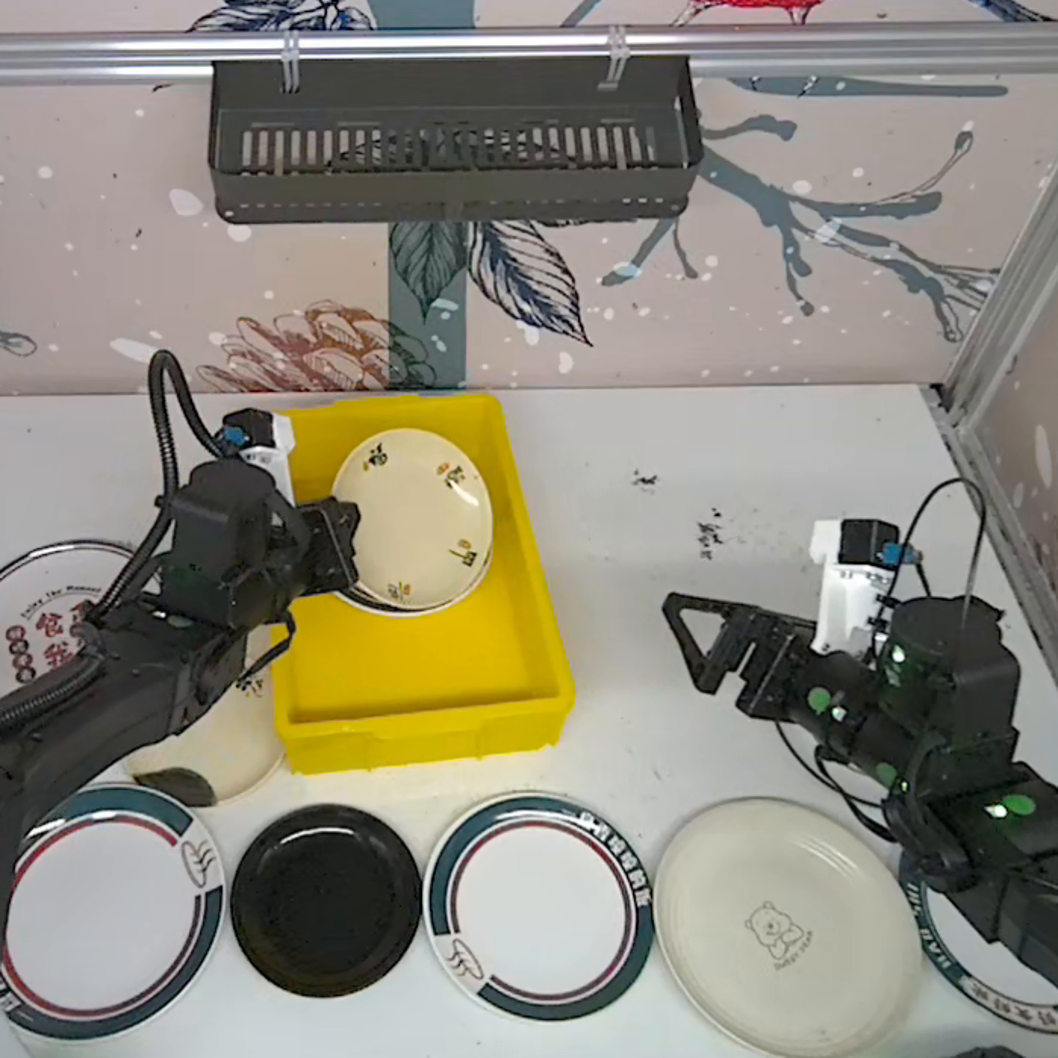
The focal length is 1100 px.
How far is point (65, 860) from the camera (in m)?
0.894
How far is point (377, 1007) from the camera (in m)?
0.821
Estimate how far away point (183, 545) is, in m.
0.709
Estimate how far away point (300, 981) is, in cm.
82.2
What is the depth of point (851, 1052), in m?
0.791
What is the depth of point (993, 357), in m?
1.225
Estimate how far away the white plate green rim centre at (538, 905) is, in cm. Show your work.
Edge pixels: (434, 853), (642, 957)
Actual span ≈ 17.5 cm
Apparent span = √((642 - 434)² + (957 - 853)²) = 233 px
Depth = focal length · actual span / apparent span = 1100 · 17.5 / 233 = 82.6 cm
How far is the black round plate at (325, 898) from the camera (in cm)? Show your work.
Edge pixels: (269, 822), (381, 975)
Actual span ≈ 15.0 cm
Apparent span = √((381 - 269)² + (975 - 822)²) = 190 px
Depth = focal length · actual span / apparent span = 1100 · 15.0 / 190 = 86.8 cm
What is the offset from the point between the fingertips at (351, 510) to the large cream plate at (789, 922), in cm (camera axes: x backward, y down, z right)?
5.1, 32.2, 34.4
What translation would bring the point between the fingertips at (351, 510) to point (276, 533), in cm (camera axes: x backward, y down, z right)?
10.4, 1.5, -5.3
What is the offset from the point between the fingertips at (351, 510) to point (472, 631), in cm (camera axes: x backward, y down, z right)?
-12.3, 11.6, 11.1
